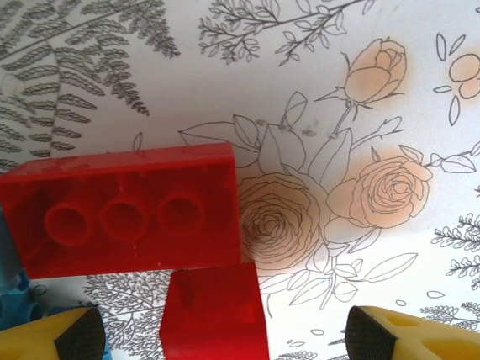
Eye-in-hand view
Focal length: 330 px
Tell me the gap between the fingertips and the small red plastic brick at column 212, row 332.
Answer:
Around 0.5cm, I'd say.
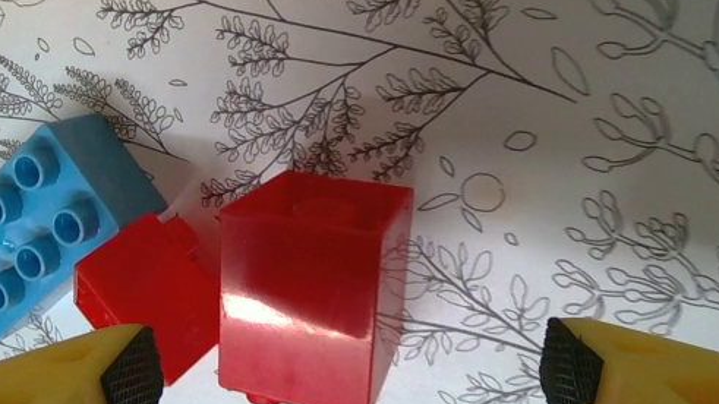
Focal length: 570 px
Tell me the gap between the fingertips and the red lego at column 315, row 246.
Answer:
Around 1.9cm, I'd say.
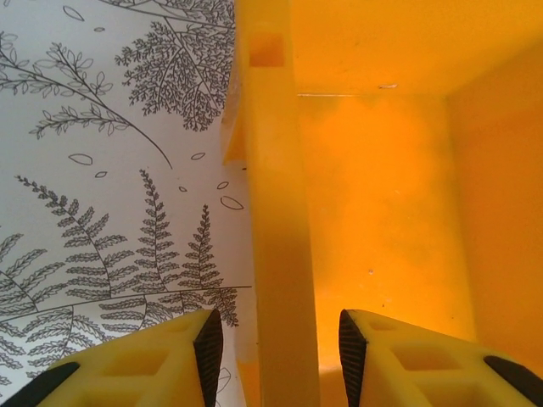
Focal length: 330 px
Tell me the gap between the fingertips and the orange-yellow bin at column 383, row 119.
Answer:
Around 10.6cm, I'd say.
